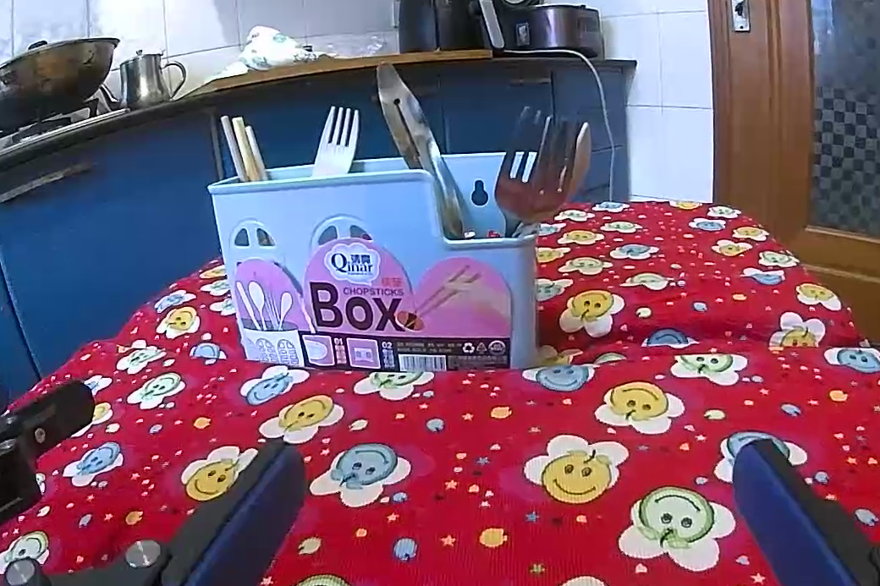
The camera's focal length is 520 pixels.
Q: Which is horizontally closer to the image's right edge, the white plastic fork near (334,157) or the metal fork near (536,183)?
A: the metal fork
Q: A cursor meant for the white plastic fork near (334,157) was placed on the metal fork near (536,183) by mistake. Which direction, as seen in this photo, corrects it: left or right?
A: left
